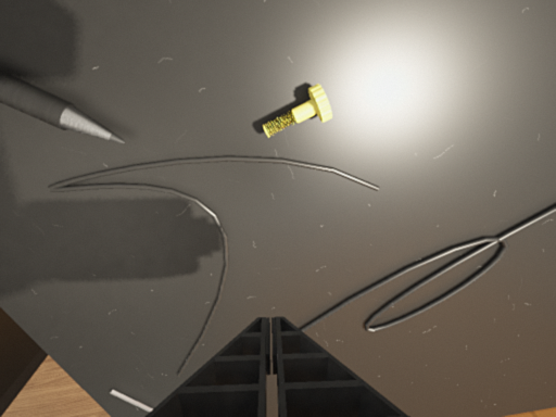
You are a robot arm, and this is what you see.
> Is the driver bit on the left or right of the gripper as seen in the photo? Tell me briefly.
I'm going with left.
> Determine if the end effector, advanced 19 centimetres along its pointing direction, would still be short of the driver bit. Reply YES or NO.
NO
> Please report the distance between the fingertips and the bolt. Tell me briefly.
Looks like 10.7 centimetres.
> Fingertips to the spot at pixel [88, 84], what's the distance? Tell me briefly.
Roughly 15.5 centimetres.
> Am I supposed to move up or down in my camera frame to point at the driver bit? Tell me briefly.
Down, in the image.
